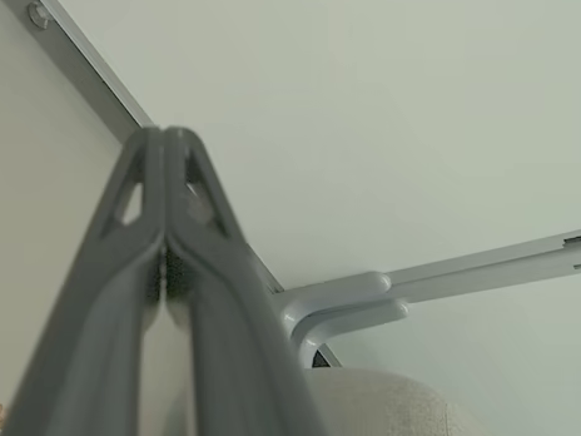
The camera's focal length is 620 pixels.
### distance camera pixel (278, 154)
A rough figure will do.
The camera is 0.77 meters from pixel (278, 154).

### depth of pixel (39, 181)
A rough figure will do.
Looks like 0.64 meters.

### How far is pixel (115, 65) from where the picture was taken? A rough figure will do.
0.69 meters, roughly.

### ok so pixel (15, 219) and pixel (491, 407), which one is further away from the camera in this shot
Pixel (491, 407).

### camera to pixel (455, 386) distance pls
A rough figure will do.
I'd estimate 1.10 meters.

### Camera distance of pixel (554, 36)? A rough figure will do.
It's roughly 0.64 meters from the lens.

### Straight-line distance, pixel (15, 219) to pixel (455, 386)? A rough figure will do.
I get 0.77 meters.

